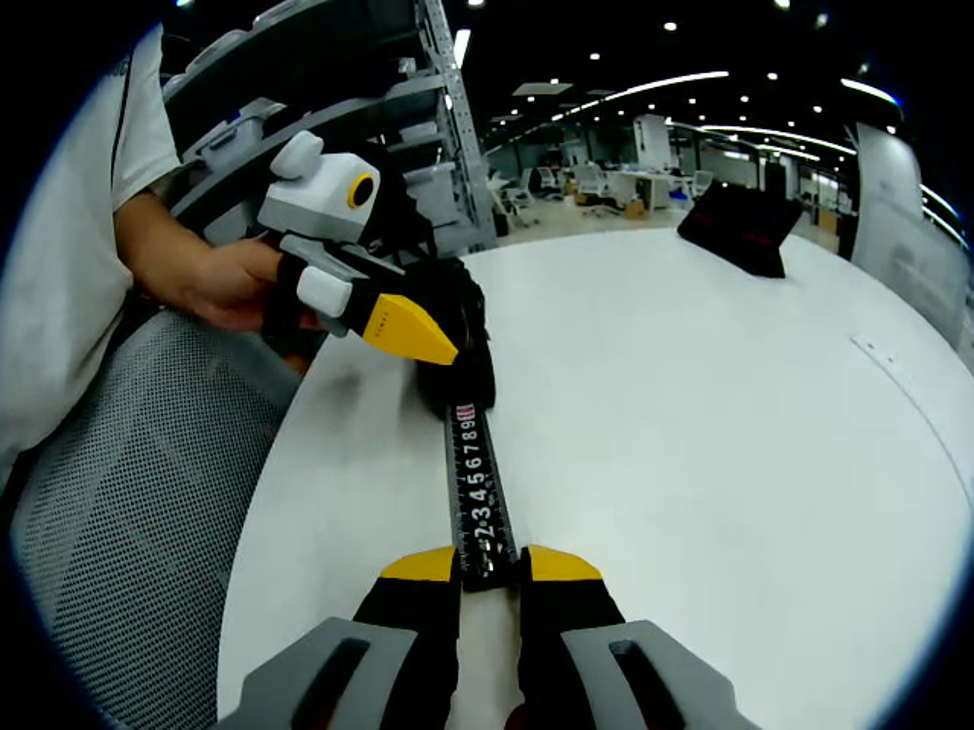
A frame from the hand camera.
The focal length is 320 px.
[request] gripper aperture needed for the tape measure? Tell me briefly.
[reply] In reality, the tape measure is 22 mm wide.
